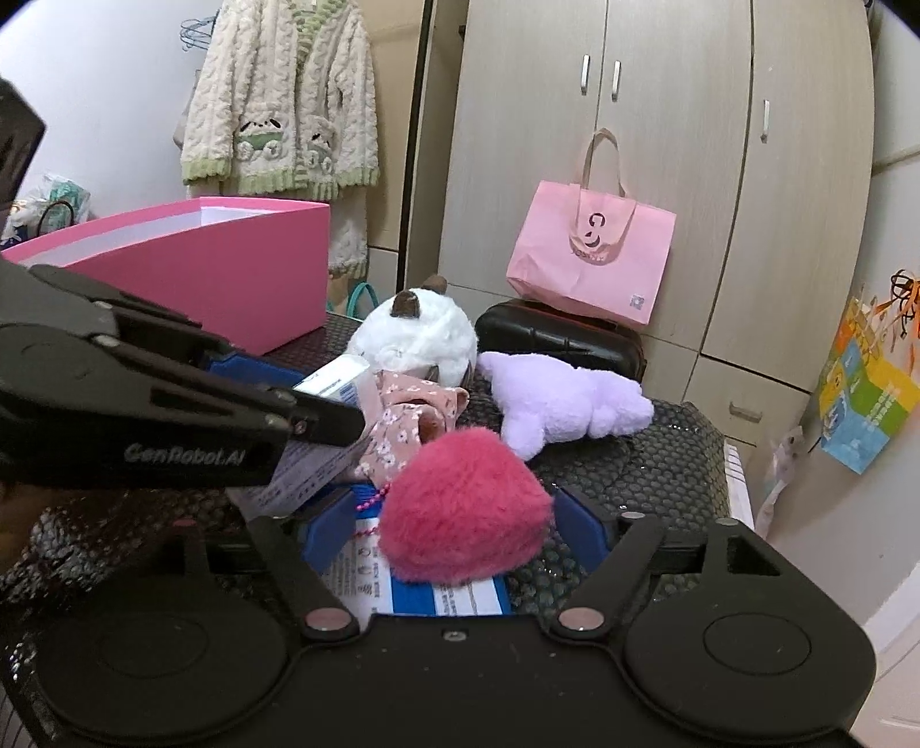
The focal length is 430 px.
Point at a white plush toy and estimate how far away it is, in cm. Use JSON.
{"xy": [420, 334], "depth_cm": 24.1}
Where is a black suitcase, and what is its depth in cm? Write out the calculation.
Position in the image: (518, 325)
Endpoints: (477, 320), (643, 352)
Apparent size = sqrt((643 - 477)**2 + (352 - 320)**2) = 169 px
Real size ~ 35.5 cm
Distance = focal length * real size / apparent size = 430 * 35.5 / 169 = 90.3 cm
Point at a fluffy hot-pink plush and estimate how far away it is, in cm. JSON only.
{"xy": [464, 512], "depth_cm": 11.9}
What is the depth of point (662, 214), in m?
0.75
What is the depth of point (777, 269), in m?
0.74
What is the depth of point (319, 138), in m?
0.95
